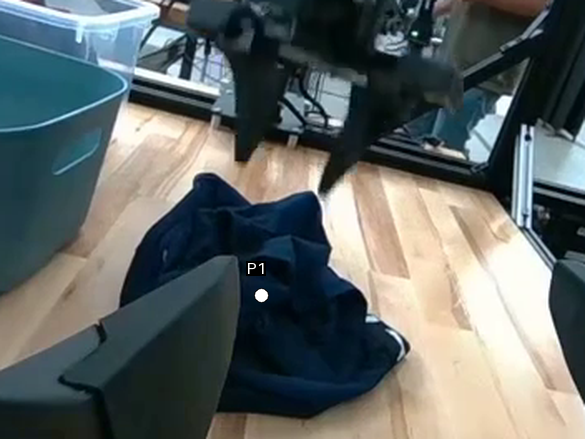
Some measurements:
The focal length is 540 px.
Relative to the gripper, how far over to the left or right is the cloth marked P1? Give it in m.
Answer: 0.069 to the left
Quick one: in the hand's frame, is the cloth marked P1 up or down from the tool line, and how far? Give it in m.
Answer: 0.129 down
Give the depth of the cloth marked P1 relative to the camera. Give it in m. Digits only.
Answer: 0.362
